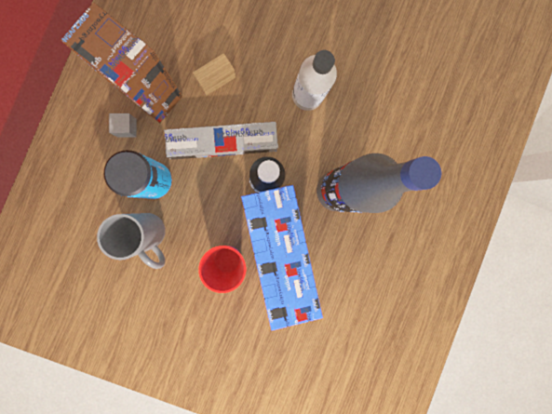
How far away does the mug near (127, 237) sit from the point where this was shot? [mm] around 547 mm
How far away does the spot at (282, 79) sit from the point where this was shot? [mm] around 579 mm
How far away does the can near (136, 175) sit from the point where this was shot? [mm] around 441 mm
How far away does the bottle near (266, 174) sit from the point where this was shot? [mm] around 439 mm
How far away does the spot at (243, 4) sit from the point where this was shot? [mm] around 574 mm
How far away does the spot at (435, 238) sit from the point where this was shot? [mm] around 599 mm
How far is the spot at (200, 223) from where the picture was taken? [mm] around 568 mm
